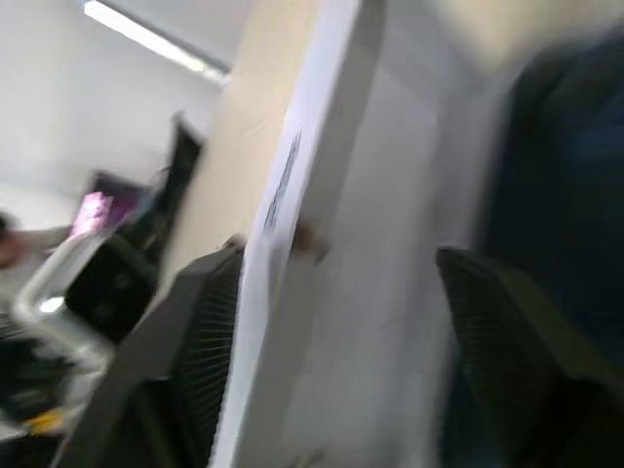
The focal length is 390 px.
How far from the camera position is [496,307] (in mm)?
71

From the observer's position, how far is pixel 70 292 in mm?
167

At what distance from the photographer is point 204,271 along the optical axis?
0.254 feet

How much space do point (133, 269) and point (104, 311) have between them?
23 mm

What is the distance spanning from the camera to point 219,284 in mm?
78

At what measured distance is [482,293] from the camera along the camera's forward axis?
77 millimetres

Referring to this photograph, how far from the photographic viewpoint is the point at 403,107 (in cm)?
14.3

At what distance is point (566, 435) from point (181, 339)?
0.205ft

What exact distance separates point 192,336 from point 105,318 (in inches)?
5.50

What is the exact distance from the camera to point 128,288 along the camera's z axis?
186mm

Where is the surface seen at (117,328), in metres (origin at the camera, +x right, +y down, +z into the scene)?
(-0.090, 0.045, 0.181)

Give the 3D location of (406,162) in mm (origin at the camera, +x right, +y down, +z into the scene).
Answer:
(36, -26, 142)

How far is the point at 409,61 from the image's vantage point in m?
0.145

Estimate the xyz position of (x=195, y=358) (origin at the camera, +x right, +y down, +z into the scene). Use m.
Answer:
(-0.018, 0.021, 0.063)

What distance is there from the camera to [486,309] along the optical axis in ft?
0.247

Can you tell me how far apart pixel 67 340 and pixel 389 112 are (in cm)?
16.9
